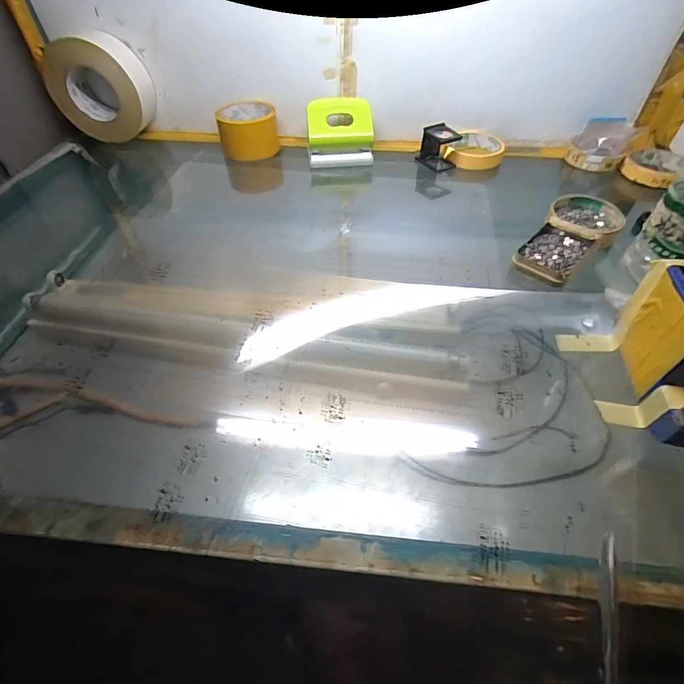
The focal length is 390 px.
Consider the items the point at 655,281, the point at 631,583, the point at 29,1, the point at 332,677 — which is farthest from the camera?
the point at 29,1

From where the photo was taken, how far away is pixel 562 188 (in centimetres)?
65.8

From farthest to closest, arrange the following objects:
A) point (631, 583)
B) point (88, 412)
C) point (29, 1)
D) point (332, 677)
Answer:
point (29, 1) → point (88, 412) → point (332, 677) → point (631, 583)

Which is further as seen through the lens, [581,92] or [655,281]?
[581,92]

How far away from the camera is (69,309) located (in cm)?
59.2

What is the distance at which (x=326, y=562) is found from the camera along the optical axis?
251 millimetres

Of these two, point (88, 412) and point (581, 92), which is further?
point (581, 92)

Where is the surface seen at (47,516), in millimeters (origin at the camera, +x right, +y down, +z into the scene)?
(-204, 121, 273)

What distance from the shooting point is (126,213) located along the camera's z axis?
2.681 ft

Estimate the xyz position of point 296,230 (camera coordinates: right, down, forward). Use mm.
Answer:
(-87, -211, 746)

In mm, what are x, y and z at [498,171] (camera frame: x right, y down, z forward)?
(251, -274, 633)

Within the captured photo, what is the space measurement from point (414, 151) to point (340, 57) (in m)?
0.174

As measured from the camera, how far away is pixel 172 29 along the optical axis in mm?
599

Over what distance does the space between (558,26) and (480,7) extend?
115 millimetres

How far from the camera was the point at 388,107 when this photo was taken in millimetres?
634

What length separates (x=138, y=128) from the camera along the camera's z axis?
646 millimetres

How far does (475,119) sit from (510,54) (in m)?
0.094

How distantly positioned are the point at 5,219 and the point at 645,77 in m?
1.019

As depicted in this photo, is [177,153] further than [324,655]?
Yes

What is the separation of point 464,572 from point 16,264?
83.1cm

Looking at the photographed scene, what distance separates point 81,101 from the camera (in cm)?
63.1

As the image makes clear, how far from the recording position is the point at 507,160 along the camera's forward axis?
2.077ft

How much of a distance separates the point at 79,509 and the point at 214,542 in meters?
0.102
